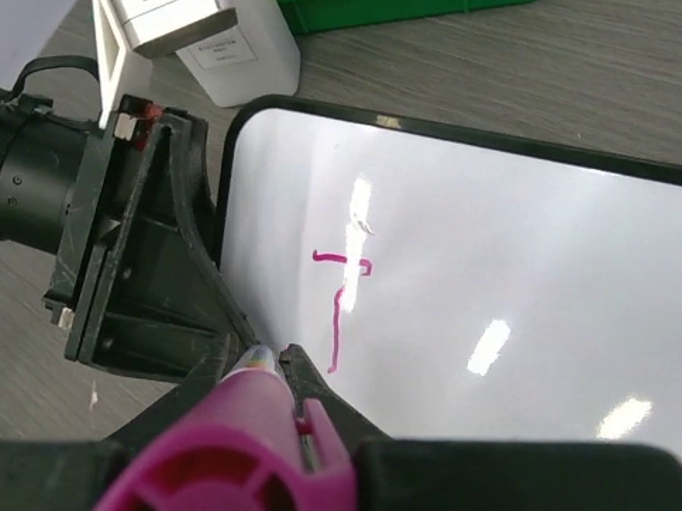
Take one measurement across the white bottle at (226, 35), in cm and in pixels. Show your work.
True size ≈ 8.0 cm
Edges: (179, 57), (279, 11)
Size in pixels = √((279 - 179)² + (57 - 11)²) = 110 px
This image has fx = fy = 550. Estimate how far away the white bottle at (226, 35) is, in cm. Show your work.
Distance = focal length × true size / size in pixels = 550 × 8.0 / 110 = 40.0 cm
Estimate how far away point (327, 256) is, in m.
0.230
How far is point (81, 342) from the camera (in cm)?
21.1
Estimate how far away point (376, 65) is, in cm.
42.3
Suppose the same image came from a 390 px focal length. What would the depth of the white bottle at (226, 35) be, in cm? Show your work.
Distance = focal length × true size / size in pixels = 390 × 8.0 / 110 = 28.4 cm
